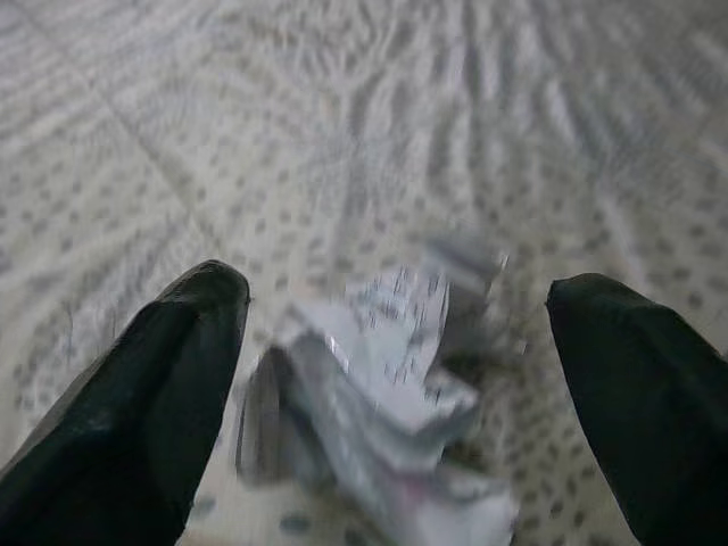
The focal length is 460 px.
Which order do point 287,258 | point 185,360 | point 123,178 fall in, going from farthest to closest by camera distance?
point 123,178 > point 287,258 > point 185,360

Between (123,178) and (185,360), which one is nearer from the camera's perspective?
(185,360)

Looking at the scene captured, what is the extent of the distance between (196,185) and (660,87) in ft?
1.05

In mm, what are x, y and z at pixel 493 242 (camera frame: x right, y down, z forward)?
(58, -12, 208)

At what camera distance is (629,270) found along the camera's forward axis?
195 mm

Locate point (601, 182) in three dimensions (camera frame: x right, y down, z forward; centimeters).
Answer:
(12.4, -4.5, 24.1)

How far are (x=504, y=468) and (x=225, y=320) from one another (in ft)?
0.32

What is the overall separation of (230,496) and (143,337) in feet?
0.28

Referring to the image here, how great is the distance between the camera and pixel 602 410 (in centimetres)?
8.1

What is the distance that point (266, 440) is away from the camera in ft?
0.44

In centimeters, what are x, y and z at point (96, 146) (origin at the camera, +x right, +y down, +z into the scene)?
(-15.9, -7.4, 27.7)

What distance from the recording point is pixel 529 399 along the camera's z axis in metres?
0.15

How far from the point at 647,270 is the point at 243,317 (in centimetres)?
17.3

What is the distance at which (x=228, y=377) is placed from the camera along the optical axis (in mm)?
92

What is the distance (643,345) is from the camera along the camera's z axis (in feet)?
0.23

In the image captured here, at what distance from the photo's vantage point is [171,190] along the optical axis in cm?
24.1

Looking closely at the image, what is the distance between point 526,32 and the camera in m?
0.41

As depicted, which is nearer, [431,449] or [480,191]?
[431,449]

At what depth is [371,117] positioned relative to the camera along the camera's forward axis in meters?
0.29

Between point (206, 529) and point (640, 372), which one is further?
point (206, 529)

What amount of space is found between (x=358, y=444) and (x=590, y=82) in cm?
32.5

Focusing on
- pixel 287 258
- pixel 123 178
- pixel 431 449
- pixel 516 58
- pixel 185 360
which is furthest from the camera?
pixel 516 58

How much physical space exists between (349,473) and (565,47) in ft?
1.29
